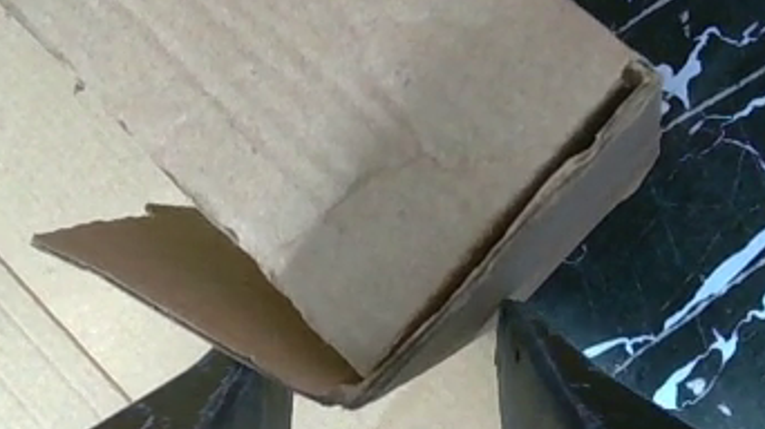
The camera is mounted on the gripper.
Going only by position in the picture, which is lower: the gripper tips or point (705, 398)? point (705, 398)
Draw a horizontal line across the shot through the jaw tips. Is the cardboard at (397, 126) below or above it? above
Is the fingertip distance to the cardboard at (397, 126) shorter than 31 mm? nope
